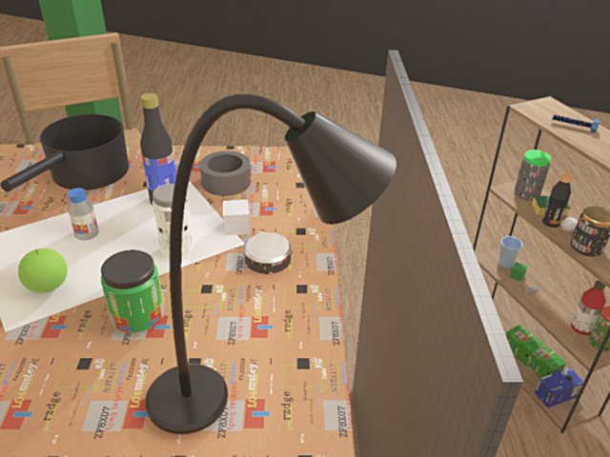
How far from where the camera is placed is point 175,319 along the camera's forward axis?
739mm

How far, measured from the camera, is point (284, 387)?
0.87 metres

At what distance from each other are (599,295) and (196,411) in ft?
4.45

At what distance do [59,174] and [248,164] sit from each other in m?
0.39

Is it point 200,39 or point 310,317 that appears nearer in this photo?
point 310,317

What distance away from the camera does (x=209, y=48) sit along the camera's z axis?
4448 mm

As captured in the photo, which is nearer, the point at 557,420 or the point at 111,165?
the point at 111,165

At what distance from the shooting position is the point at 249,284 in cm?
104.5

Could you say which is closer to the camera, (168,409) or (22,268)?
(168,409)

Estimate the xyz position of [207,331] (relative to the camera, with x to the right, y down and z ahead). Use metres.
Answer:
(-0.155, 0.165, 0.954)

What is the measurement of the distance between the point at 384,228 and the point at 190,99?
268.9 centimetres

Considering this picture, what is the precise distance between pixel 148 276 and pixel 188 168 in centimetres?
34.4

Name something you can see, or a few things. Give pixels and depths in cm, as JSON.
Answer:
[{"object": "pot", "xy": [80, 163], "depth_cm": 122.5}]

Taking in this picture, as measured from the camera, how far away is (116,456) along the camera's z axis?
0.78 metres

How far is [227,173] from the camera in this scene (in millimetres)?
1240

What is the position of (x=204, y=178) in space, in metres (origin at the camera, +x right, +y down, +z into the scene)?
(-0.210, -0.105, 1.255)

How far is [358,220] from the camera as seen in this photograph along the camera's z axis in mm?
2765

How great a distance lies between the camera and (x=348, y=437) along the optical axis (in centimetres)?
80.7
